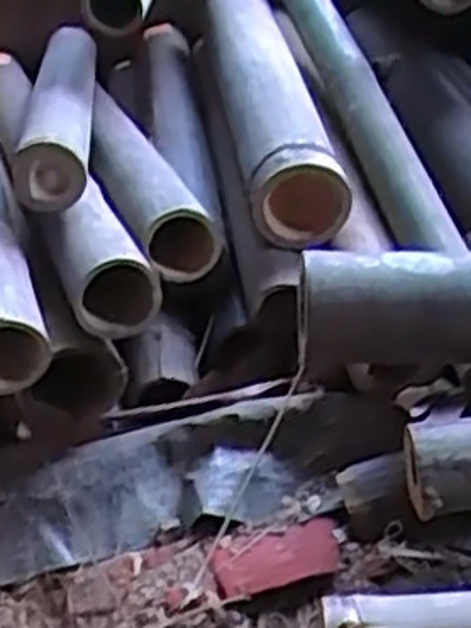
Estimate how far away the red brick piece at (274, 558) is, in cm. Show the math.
Edges: (212, 574), (338, 545)
True span ~ 9.2 cm
Apparent span = sqrt((338 - 212)**2 + (574 - 545)**2) = 129 px
Focal length ~ 1000 px
Distance from the camera = focal length * true span / apparent span = 1000 * 9.2 / 129 = 71.3 cm
